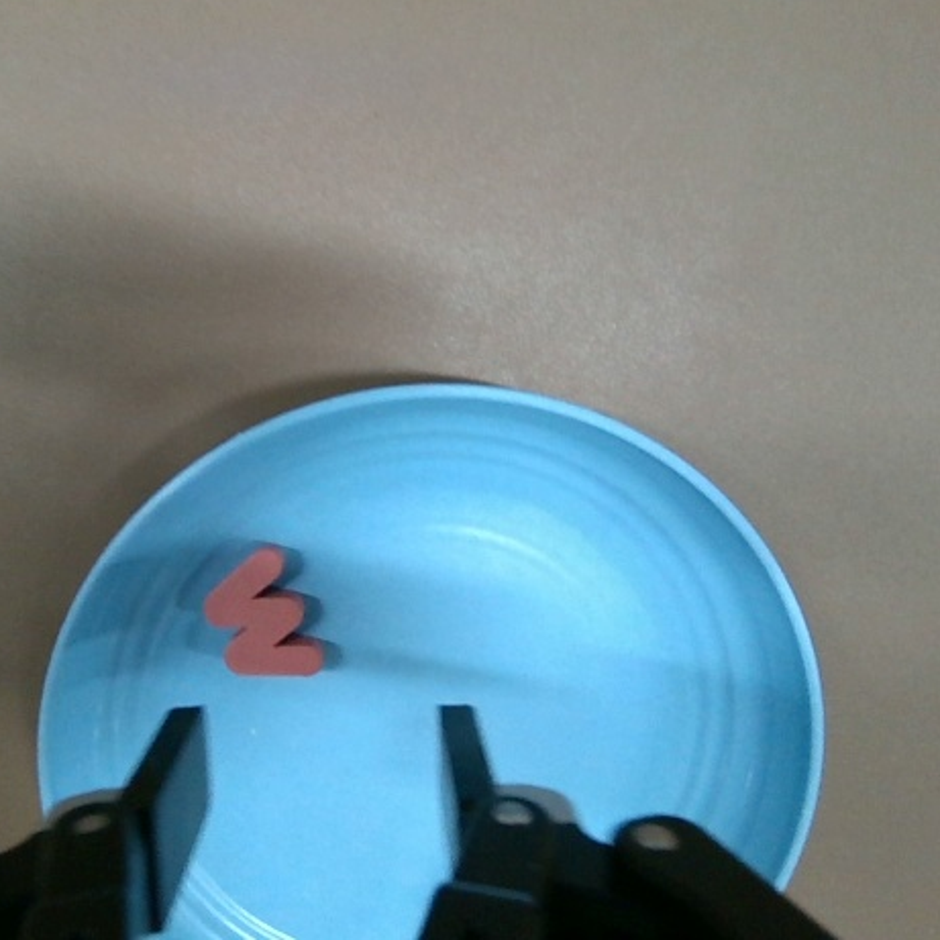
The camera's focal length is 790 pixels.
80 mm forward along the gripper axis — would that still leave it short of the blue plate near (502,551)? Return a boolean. False
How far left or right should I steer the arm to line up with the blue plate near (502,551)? Right 45 mm
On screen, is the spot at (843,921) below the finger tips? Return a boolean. True
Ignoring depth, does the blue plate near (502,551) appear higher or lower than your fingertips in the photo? Higher
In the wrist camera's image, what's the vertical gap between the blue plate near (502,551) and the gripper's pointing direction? Up 29 mm
